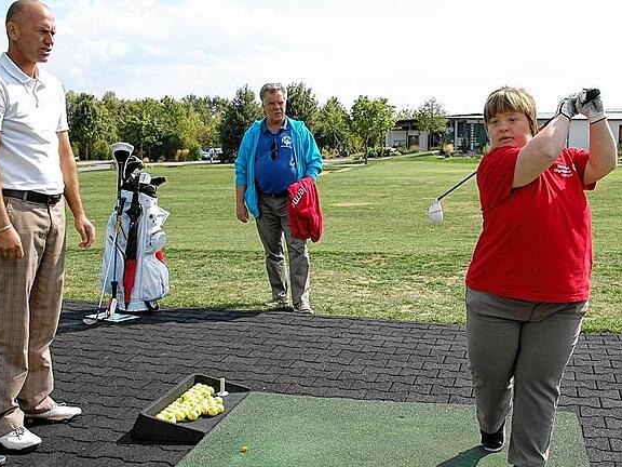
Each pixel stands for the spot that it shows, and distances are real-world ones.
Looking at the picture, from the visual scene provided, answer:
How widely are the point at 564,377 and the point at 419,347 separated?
116 cm

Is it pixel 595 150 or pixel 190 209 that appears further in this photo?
pixel 190 209

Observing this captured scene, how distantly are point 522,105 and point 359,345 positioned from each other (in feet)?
9.98

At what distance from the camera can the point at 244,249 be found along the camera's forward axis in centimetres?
1251

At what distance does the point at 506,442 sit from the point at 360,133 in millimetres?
59889

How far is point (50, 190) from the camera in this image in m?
4.14

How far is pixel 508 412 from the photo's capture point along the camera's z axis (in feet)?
12.8

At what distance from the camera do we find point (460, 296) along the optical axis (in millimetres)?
8276

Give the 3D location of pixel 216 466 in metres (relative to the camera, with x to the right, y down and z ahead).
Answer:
(-0.43, 1.06, 3.78)

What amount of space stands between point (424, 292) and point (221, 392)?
4.16 metres

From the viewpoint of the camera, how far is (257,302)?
7965 millimetres

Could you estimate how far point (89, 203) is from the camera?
77.1 feet

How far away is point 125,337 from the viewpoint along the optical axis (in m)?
6.39

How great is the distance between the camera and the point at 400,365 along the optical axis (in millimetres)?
5514

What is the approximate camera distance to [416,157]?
6359 centimetres

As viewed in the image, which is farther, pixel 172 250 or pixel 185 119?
pixel 185 119

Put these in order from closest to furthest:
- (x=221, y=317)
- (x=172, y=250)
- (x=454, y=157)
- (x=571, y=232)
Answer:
(x=571, y=232) → (x=221, y=317) → (x=172, y=250) → (x=454, y=157)

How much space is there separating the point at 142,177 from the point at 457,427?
408 cm

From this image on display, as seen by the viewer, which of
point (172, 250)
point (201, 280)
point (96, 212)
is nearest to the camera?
point (201, 280)

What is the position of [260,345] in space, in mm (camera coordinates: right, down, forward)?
(-371, 826, 6141)

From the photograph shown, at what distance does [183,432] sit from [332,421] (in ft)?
2.57

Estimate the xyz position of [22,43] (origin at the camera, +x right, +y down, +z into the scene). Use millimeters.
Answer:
(-1371, -900, 3977)

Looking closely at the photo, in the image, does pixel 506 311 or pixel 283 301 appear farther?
pixel 283 301
